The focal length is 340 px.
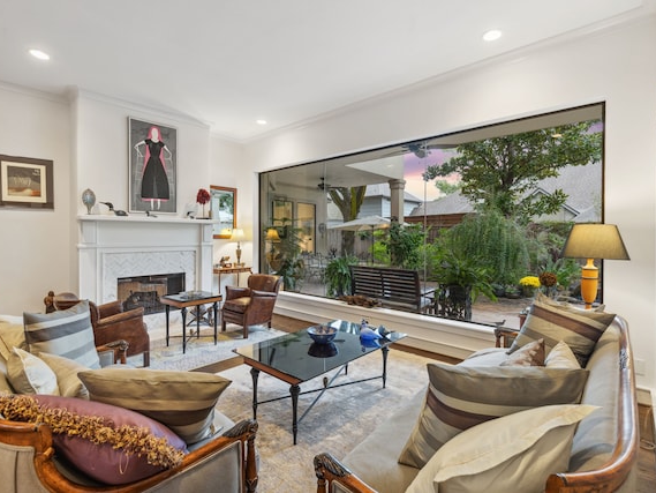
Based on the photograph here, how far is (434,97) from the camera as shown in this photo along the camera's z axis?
4.01 metres

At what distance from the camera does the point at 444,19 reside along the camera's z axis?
2.90 m

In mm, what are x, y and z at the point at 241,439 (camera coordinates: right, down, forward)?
(-329, 729, 1291)

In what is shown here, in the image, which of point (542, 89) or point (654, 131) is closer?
point (654, 131)

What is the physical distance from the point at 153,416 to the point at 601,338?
2.00 metres

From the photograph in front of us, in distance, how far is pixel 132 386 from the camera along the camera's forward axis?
3.81 feet

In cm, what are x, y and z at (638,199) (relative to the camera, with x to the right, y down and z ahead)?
(252, -38, 288)

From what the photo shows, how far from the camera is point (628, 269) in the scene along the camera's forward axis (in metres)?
2.92

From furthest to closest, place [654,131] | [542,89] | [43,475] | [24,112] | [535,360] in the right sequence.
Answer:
[24,112] → [542,89] → [654,131] → [535,360] → [43,475]

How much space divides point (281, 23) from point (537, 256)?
325 centimetres

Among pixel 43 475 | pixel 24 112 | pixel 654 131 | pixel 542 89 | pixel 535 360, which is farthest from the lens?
pixel 24 112

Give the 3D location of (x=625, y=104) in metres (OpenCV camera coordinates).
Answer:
(2.45, -1.17, 2.92)

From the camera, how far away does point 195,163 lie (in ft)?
17.4

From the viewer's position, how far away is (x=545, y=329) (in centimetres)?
193

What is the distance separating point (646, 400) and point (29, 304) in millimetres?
6405

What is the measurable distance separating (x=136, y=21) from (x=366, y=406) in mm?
3694

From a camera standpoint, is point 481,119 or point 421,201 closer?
point 481,119

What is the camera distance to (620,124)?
294 centimetres

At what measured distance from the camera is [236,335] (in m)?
4.52

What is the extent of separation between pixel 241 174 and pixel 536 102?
4707 mm

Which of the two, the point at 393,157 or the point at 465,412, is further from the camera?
the point at 393,157

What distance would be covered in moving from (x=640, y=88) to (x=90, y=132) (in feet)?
18.7

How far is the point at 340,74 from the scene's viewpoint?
385 cm
